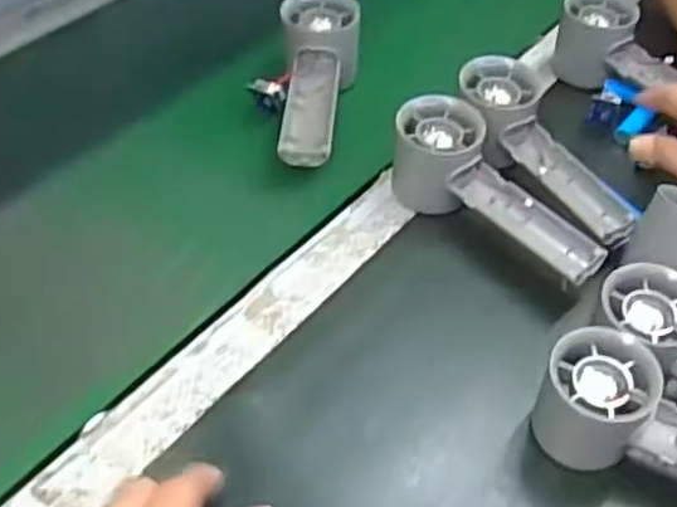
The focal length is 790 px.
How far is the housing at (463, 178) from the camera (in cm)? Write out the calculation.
Edges: (405, 102), (577, 287)
True size ≈ 16.3 cm
Size in the image = √((577 - 405)² + (287 - 102)²) = 253 px
Distance = focal length · true size / size in the image = 790 · 16.3 / 253 = 50.9 cm
